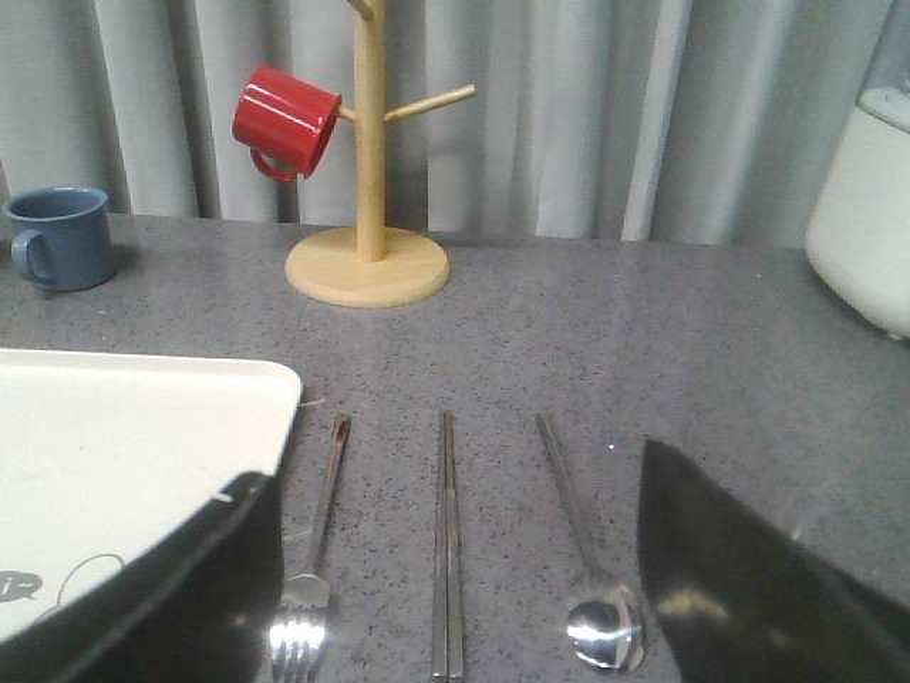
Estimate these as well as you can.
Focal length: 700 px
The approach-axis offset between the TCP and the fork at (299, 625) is 160 mm.
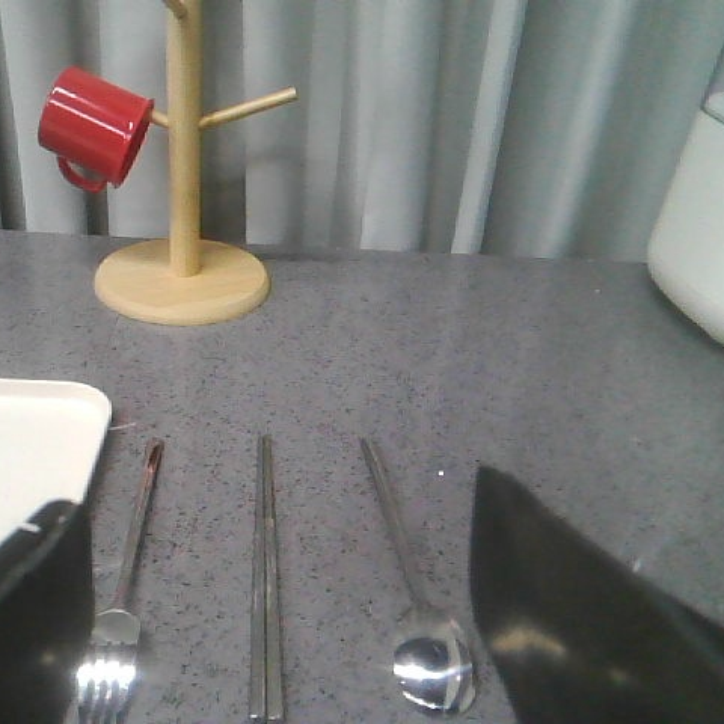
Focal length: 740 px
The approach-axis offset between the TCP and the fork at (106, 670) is 155 mm.
